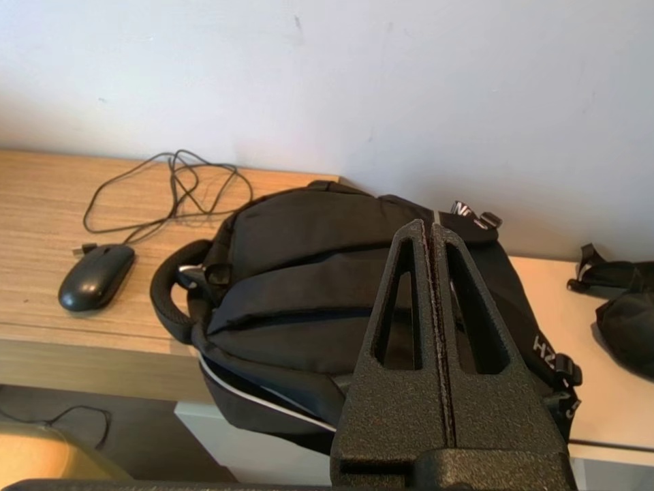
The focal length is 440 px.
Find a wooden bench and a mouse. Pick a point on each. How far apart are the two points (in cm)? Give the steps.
Wooden bench: pixel (2, 204), depth: about 72.2 cm
Mouse: pixel (97, 277), depth: about 58.9 cm
Offset across the image: about 27.0 cm
Depth offset = 72.2 - 58.9 = 13.3 cm
Distance = sqrt(offset across the image^2 + depth offset^2) = sqrt(27.0^2 + 13.3^2) = 30.1 cm
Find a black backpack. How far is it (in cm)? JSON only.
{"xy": [336, 286], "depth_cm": 45.5}
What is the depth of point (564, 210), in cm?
76.9
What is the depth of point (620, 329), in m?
0.686
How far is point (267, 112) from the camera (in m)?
0.694
